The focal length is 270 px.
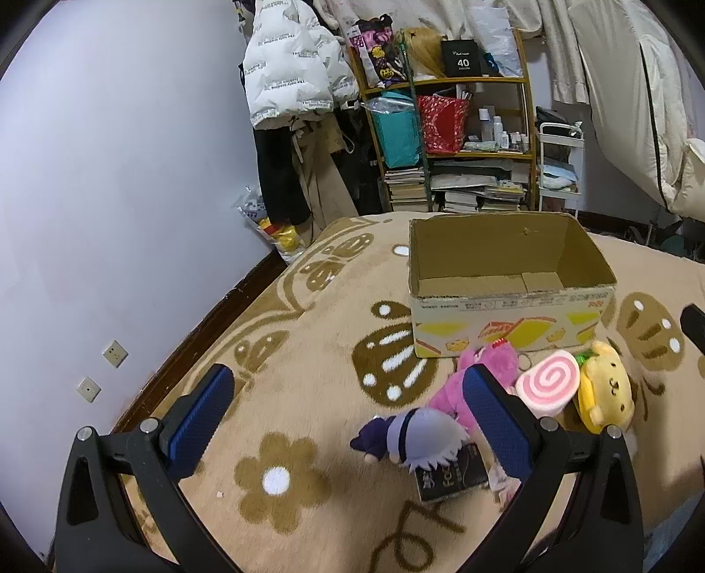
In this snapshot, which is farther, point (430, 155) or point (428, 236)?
point (430, 155)

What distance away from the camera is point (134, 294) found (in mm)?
829

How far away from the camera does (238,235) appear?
1.213 meters

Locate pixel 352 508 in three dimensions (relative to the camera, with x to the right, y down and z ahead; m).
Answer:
(0.004, 0.215, 0.200)

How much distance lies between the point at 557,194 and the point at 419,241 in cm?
92.8

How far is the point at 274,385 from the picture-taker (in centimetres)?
33.5

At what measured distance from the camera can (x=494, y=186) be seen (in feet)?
3.254

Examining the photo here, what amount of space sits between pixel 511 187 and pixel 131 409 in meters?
1.896

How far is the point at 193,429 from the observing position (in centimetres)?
6.8

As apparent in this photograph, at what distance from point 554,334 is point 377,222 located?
1.557 ft

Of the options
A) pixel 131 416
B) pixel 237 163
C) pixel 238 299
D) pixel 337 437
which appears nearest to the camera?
pixel 337 437

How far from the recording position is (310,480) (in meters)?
0.231

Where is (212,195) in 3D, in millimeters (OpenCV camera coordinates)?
(-605, -410, 1055)

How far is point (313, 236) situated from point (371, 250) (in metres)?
0.810

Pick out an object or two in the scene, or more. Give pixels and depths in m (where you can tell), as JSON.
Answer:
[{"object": "pink plush", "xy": [449, 396], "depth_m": 0.243}, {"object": "beige patterned blanket", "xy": [309, 388], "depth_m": 0.323}, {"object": "wall", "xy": [110, 176]}]

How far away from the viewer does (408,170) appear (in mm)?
1054

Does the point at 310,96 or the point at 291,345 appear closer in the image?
the point at 291,345

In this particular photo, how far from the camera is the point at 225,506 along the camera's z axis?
20.8 cm
